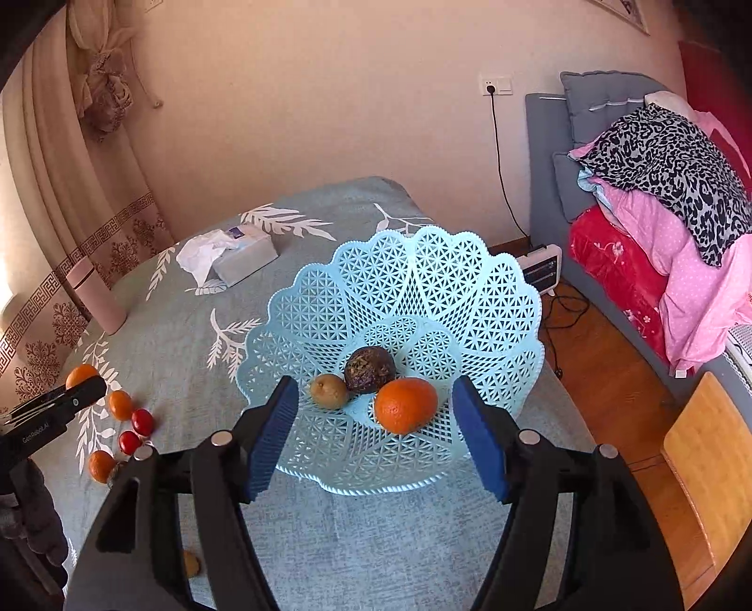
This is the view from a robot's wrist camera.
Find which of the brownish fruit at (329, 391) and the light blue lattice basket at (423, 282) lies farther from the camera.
the light blue lattice basket

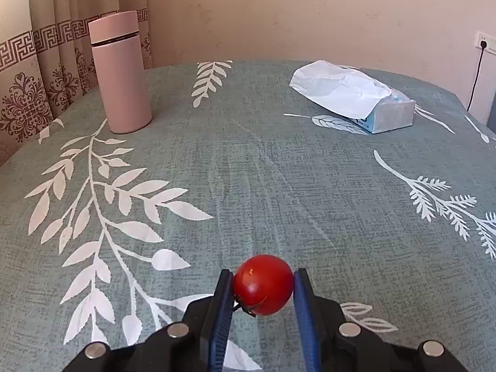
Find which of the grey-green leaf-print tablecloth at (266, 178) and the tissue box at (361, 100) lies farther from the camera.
the tissue box

